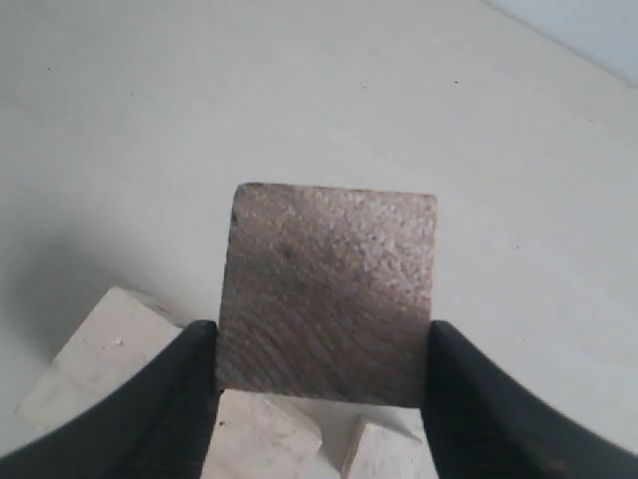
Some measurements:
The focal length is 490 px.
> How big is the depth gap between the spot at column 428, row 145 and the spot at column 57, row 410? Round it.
Roughly 5 inches
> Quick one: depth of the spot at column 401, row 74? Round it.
Roughly 15 inches
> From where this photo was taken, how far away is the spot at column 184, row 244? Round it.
Roughly 14 inches
